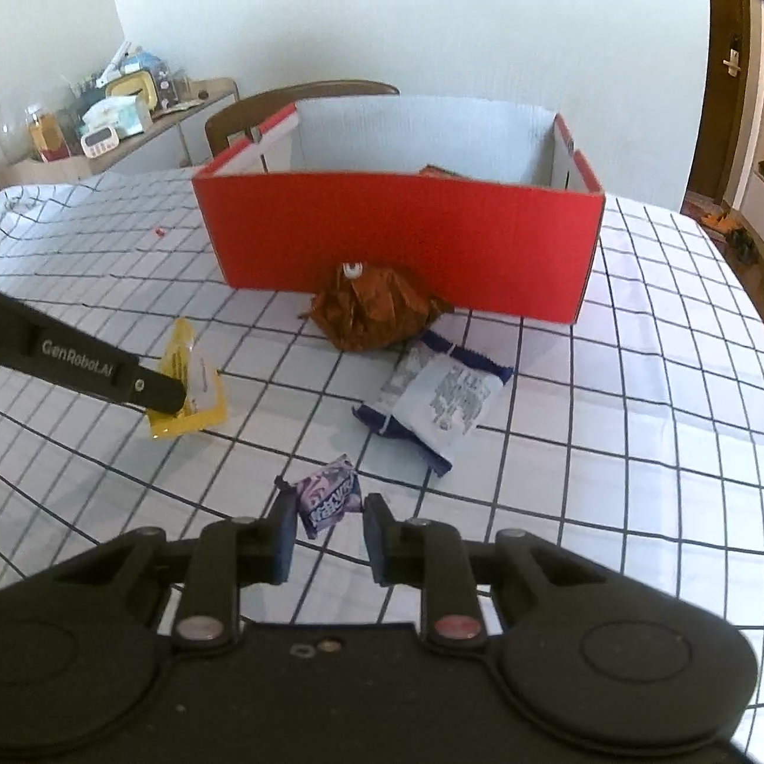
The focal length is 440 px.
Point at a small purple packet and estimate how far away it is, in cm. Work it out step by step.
Position in the image: (328, 492)
Opposite edges: (314, 473), (341, 518)
Size in pixels = √((341 − 314)² + (518 − 473)²) = 52 px
Real size ≈ 1.8 cm
Distance = focal length × real size / size in pixels = 440 × 1.8 / 52 = 15.2 cm
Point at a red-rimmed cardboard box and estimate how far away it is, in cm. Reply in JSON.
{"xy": [328, 187], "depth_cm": 25.4}
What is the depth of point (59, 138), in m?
0.667
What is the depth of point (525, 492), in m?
0.215
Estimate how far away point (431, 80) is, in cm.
88.1
